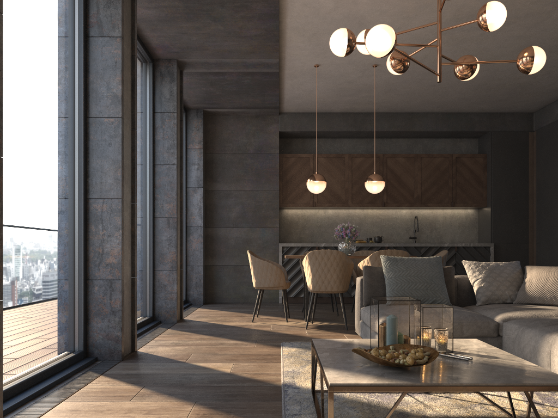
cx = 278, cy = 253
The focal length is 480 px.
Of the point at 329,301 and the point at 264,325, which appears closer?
the point at 264,325

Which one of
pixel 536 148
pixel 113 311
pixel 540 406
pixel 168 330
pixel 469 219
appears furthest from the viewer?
pixel 469 219

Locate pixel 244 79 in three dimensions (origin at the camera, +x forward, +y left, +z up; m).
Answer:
(6.12, 0.43, 2.21)

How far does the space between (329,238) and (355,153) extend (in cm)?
150

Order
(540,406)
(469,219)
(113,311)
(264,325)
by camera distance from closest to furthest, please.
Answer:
(540,406), (113,311), (264,325), (469,219)

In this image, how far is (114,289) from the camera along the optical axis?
356 cm

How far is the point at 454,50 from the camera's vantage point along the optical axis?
17.5 feet

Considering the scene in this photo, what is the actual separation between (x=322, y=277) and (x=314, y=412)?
269 cm

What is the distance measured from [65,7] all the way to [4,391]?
8.29 feet

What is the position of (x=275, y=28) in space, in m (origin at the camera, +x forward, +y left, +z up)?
(4.71, 0.03, 2.21)

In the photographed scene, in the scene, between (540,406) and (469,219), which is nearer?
(540,406)

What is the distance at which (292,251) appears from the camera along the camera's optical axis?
7634 millimetres

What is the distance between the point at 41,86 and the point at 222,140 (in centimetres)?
485

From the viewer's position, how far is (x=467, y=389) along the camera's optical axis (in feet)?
5.80

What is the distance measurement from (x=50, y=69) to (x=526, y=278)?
153 inches

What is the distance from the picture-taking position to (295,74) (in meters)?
6.08

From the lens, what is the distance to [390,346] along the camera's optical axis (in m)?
2.19

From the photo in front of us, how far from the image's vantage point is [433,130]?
7.71 meters

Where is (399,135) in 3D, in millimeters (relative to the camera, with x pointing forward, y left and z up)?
(8015, -2010, 1956)

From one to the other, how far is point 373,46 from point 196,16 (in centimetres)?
226

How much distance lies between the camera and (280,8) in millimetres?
4432

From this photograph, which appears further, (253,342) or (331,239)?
(331,239)

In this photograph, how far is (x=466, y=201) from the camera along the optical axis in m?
7.86
